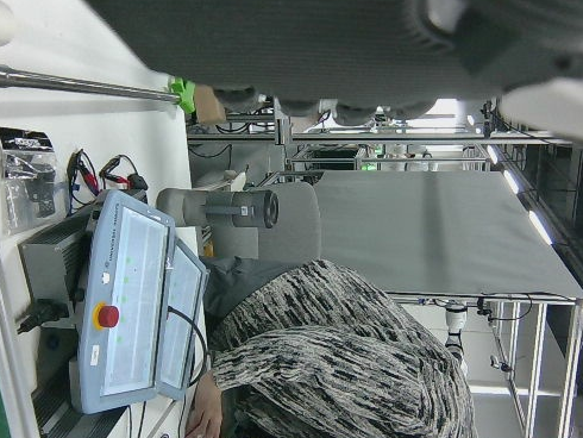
**How far is the point at (276,357) from me, looking through this camera?
(A) 26 cm
(B) 55 cm
(C) 116 cm**
(C)

**Of the two, the point at (130,8) and the point at (295,398), which one is farther back?
(A) the point at (130,8)
(B) the point at (295,398)**
(B)

**If you measured straight from the point at (130,8) to the point at (295,398) with a ruler, what would you get?
(A) 119 cm
(B) 254 cm
(C) 540 cm**
(A)

**What is the distance between the point at (54,329) and the point at (276,357), measured point to point?
(A) 28 cm
(B) 52 cm**
(B)

**What's the range from the camera to the point at (54,329)?
(A) 150 cm
(B) 75 cm**
(B)

**Measure the straight-line distance from the point at (328,380) to the point at (374,81).
(A) 32 cm
(B) 17 cm
(C) 112 cm
(D) 60 cm**
(C)

**The point at (328,380) or the point at (534,73), which one's closer?
(A) the point at (534,73)
(B) the point at (328,380)**
(A)

